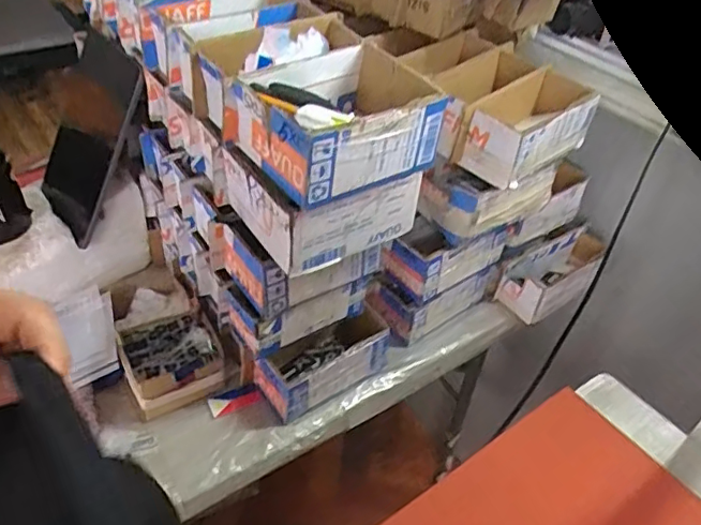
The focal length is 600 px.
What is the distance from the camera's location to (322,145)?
0.467 meters

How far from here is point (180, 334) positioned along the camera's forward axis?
30.70 inches

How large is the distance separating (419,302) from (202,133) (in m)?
0.346

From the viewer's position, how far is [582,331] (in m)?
1.056

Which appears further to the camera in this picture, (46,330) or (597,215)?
(597,215)

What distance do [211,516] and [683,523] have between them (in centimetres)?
113.8

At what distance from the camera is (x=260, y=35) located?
591mm

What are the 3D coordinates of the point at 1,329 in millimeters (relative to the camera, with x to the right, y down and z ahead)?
(-155, 30, 267)

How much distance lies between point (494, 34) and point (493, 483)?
0.640 metres

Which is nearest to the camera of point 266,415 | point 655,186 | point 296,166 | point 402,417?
point 296,166

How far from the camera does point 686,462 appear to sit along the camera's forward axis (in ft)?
1.943

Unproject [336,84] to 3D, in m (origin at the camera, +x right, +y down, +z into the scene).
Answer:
(-0.015, -0.182, 0.611)

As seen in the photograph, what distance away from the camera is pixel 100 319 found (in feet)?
2.520

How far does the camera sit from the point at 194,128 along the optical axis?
631 millimetres

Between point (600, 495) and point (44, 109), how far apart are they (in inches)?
53.45

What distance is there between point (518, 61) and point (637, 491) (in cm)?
55.0

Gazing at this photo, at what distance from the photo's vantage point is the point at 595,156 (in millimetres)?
897

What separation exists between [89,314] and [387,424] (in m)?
0.925

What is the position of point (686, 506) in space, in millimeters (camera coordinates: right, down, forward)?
(302, 219, 538)

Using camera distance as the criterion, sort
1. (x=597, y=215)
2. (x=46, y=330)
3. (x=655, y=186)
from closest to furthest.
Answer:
(x=46, y=330), (x=655, y=186), (x=597, y=215)

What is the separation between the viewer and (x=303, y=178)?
1.609 ft

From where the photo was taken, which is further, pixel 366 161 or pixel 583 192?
pixel 583 192

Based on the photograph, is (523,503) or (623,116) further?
(623,116)
